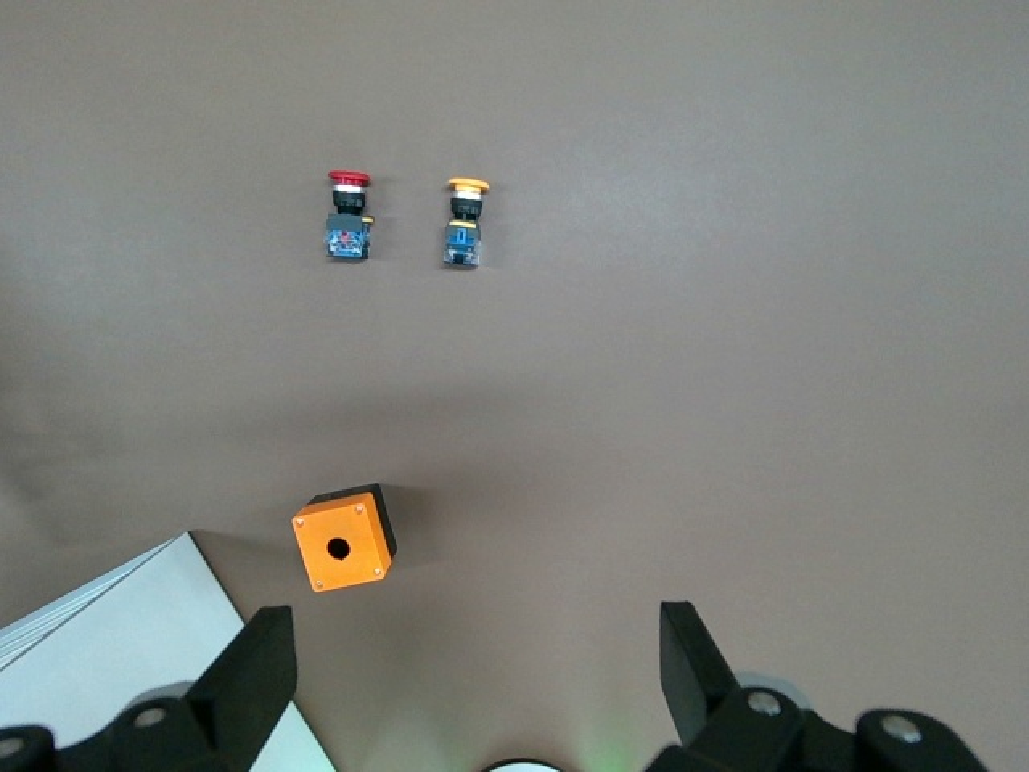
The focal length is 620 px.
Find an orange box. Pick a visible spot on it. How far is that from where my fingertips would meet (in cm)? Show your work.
Where the fingertips would meet: at (477, 615), depth ≈ 16.4 cm
Orange box: at (344, 534), depth ≈ 58.8 cm
Forward = object depth - fingertip depth = 58.8 - 16.4 = 42.4 cm
Right of the fingertips ≈ -15.3 cm
Down from the fingertips ≈ 7.9 cm
Distance = sqrt(forward^2 + right^2 + down^2) = sqrt(42.4^2 + (-15.3)^2 + 7.9^2) = 45.8 cm
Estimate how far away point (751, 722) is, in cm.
9.9
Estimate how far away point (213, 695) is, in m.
0.11
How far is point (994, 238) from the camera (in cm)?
59.4
